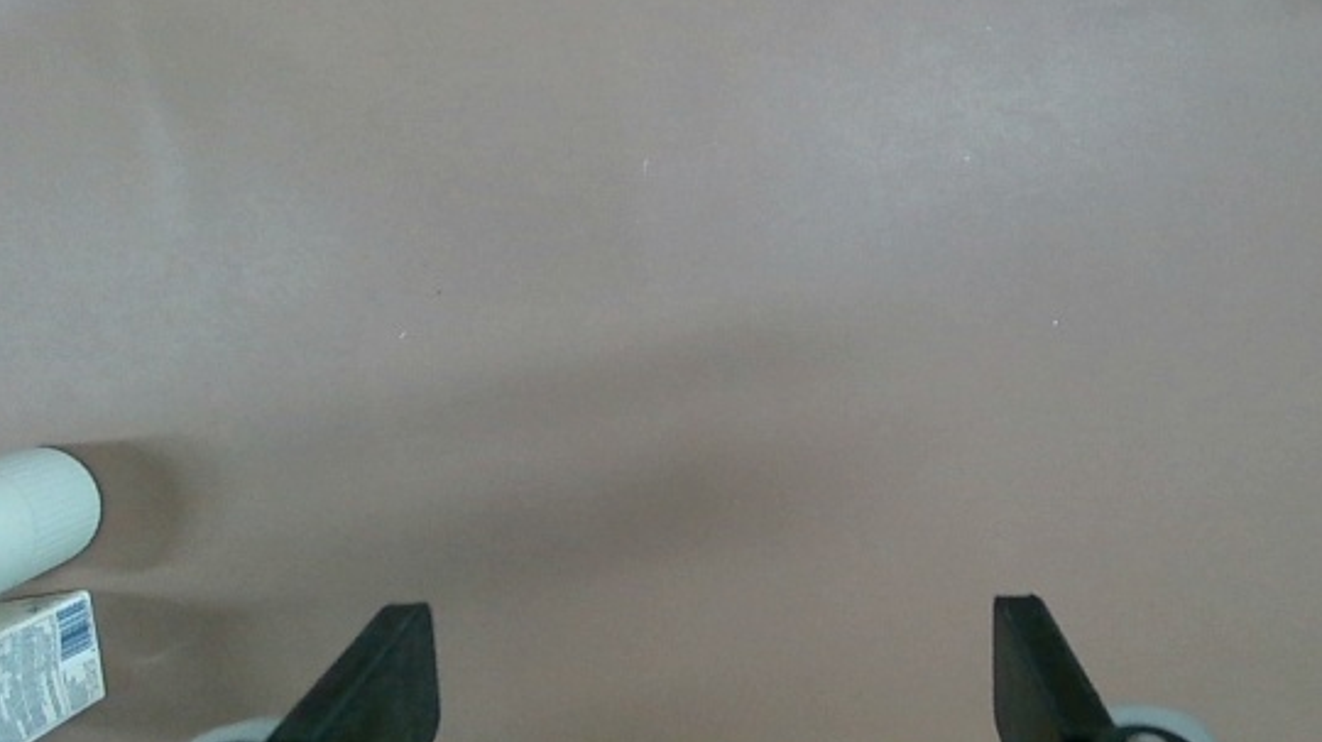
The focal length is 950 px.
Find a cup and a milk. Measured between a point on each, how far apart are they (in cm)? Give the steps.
Cup: pixel (37, 510), depth ≈ 55.2 cm
Milk: pixel (42, 672), depth ≈ 56.2 cm
Difference in the image plane ≈ 9.9 cm
Depth difference = 56.2 - 55.2 = 1.0 cm
Straight-line distance = √(difference in the image plane² + depth difference²) = √(9.9² + 1.0²) = 10.0 cm
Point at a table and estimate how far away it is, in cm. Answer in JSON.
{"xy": [711, 635], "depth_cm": 59.3}
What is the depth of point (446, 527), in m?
0.597
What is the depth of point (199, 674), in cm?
60.9
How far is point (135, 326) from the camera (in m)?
0.598
